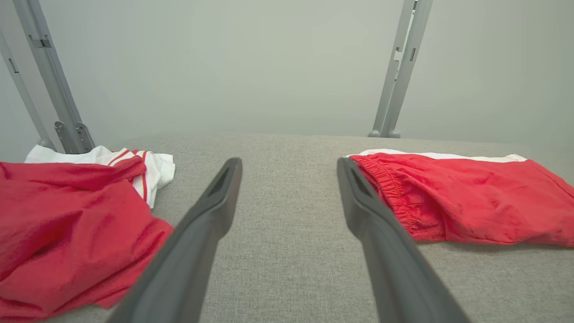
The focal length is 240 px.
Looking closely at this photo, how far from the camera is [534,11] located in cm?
60.4

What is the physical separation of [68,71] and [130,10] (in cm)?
28.8

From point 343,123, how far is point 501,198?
0.541 m

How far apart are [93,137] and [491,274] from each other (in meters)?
1.057

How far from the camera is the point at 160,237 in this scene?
21.7 cm

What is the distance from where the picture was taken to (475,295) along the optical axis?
0.207 m

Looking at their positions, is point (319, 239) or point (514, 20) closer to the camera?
point (319, 239)

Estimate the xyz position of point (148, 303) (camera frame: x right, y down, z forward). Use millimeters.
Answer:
(-30, 31, 51)

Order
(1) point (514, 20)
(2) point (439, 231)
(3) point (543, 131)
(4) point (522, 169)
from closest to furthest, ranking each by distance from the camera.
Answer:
1. (2) point (439, 231)
2. (4) point (522, 169)
3. (1) point (514, 20)
4. (3) point (543, 131)

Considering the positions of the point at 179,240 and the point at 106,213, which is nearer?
the point at 179,240

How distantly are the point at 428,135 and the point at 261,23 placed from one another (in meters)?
0.650

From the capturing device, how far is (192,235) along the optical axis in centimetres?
6.7

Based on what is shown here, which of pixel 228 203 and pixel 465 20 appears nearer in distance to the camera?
pixel 228 203

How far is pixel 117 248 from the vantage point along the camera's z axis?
186 mm

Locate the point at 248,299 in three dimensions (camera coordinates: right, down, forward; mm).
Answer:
(-32, 114, 198)

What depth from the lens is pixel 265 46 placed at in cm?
65.2

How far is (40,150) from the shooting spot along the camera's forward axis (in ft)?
0.822

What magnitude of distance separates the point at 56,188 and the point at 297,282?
9.15 inches

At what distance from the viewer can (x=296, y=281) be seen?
8.34 inches

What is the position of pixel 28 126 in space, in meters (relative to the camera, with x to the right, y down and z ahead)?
(-0.695, -0.093, 0.589)

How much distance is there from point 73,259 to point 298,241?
18.6cm

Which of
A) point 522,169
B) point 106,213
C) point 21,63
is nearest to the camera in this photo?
point 106,213

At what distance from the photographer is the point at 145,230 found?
211 millimetres
